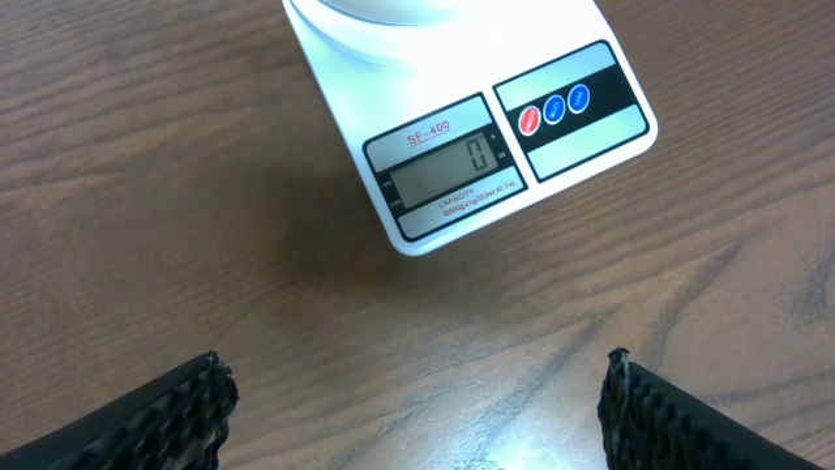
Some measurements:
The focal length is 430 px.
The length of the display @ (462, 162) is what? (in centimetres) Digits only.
5.1
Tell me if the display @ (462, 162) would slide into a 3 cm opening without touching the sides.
Yes.
